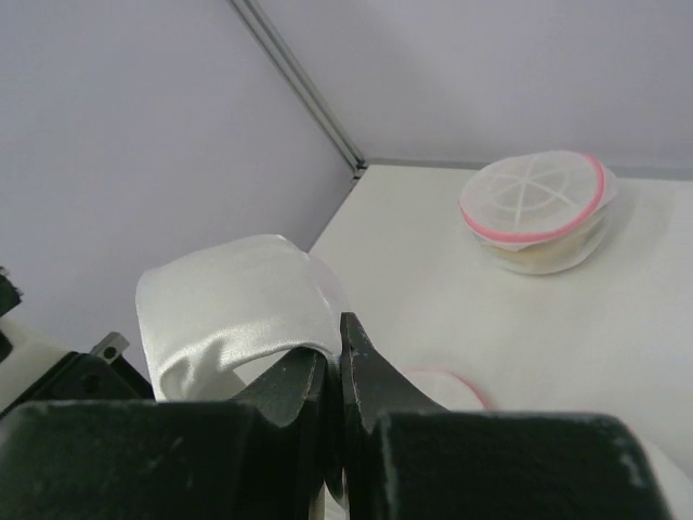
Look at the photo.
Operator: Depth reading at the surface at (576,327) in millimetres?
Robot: ~471 millimeters
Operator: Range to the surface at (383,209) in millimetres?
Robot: ~772 millimeters
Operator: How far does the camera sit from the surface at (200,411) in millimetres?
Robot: ~34 millimeters
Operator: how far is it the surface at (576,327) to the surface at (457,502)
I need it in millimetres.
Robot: ~509 millimeters
